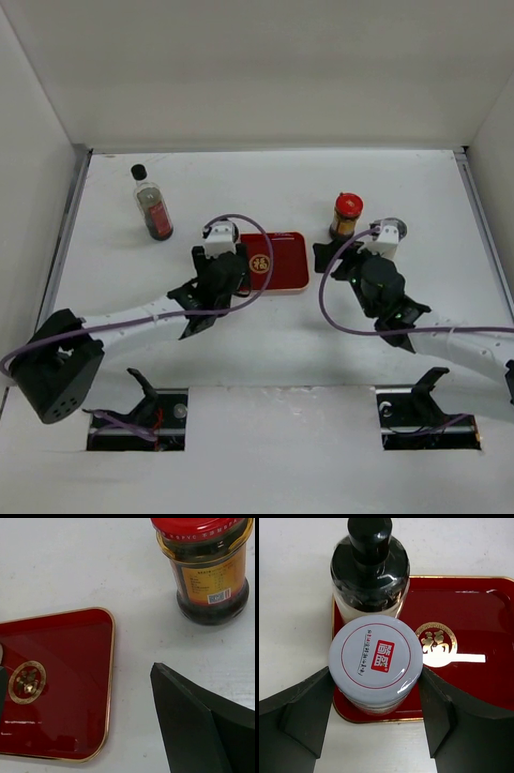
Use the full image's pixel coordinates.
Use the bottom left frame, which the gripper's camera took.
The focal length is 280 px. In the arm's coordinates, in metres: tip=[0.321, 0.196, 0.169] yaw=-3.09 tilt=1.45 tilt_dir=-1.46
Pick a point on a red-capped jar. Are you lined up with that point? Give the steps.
Red-capped jar: at (208, 546)
Where the gripper would land if lowered vertically: (152, 730)
Error right in the picture ≈ 0.083 m
Error up in the picture ≈ 0.086 m
Picture right, in the arm's axes = (cos(yaw), sin(yaw)) = (cos(-3.09), sin(-3.09)) = (-0.999, -0.052)
Picture up, in the arm's axes = (-sin(yaw), cos(yaw)) = (0.052, -0.999)
Move = error right × picture right + error up × picture up = 0.083 × (-0.999, -0.052) + 0.086 × (0.052, -0.999) = (-0.078, -0.090) m
New position = tip + move = (0.321, 0.196) + (-0.078, -0.090) = (0.243, 0.106) m
Length of the move = √((-0.078)² + (-0.090)²) = 0.119 m
Lined up (within 0.02 m)? 0.119 ≥ 0.02, so no
